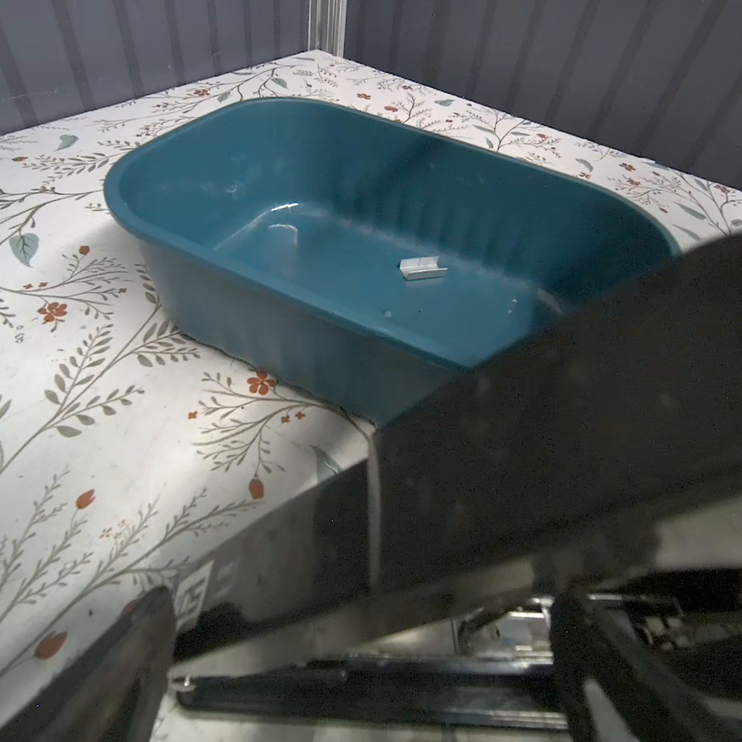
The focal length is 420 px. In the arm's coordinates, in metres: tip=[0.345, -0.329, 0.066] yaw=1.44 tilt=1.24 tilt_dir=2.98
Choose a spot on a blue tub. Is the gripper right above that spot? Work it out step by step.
Blue tub: at (277, 204)
Going straight down, the gripper lands at: (345, 659)
Offset right in the picture: about -0.052 m
Offset up in the picture: about 0.238 m
Picture right, in the arm's axes = (cos(yaw), sin(yaw)) = (cos(1.44), sin(1.44)) = (0.130, 0.991)
Picture up, in the arm's axes = (-sin(yaw), cos(yaw)) = (-0.991, 0.130)
Move = offset right * picture right + offset up * picture up = -0.052 * (0.130, 0.991) + 0.238 * (-0.991, 0.130) = (-0.243, -0.021) m
New position = tip + move = (0.345, -0.329) + (-0.243, -0.021) = (0.102, -0.350) m
Length of the move = sqrt((-0.243)^2 + (-0.021)^2) = 0.244 m
Lined up (within 0.02 m)? 0.244 >= 0.02, so no
